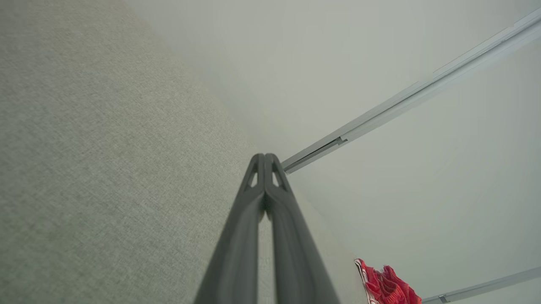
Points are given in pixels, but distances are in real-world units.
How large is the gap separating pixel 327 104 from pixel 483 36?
45.9 centimetres

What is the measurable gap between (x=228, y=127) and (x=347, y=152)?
1.713 ft

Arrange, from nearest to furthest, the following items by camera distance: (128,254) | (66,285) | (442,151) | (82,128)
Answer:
(66,285), (128,254), (82,128), (442,151)

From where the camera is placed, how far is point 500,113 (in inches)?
24.17

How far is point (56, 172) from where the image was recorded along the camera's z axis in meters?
0.14

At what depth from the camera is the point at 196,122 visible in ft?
1.00

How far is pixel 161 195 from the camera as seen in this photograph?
0.651 feet

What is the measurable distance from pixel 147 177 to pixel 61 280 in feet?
0.31

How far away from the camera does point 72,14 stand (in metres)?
0.23

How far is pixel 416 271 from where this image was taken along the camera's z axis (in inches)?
37.60

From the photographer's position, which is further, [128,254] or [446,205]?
[446,205]

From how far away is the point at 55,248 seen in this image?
12.4 centimetres

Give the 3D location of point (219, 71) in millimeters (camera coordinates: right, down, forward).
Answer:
(-163, -248, 693)

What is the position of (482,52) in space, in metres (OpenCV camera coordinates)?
(0.614, -0.269, 0.562)

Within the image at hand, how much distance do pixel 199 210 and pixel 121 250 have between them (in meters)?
0.08

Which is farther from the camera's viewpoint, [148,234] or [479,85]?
[479,85]

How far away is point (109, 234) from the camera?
5.94 inches

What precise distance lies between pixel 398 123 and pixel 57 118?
0.79 meters

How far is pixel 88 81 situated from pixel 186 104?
12.2 centimetres

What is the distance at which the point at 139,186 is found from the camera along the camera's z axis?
0.613 ft

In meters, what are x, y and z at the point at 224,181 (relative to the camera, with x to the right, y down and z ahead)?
(-0.059, 0.048, 0.277)

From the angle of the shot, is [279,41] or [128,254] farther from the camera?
[279,41]

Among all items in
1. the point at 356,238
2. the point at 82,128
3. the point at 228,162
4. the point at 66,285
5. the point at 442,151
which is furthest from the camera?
the point at 356,238
